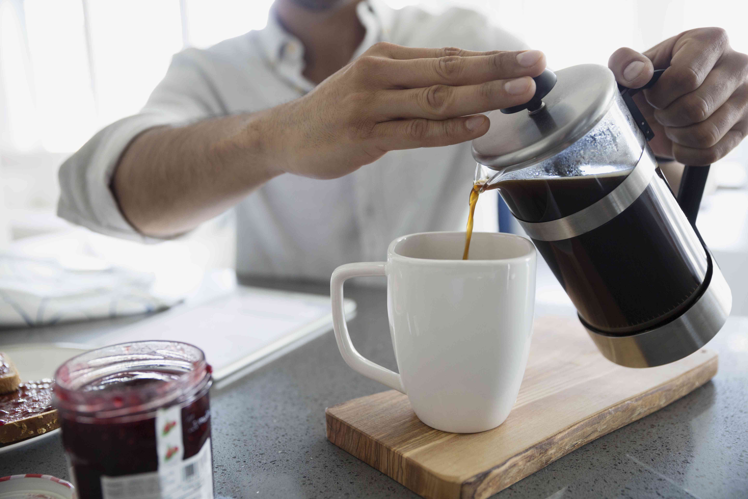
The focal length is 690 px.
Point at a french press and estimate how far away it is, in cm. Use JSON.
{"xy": [607, 215], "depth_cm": 42.7}
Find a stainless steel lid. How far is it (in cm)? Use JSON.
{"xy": [549, 121], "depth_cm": 40.6}
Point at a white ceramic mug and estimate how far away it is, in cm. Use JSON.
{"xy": [451, 325], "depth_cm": 41.9}
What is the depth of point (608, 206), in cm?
42.6
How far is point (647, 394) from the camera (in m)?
0.484
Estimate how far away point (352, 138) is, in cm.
51.2
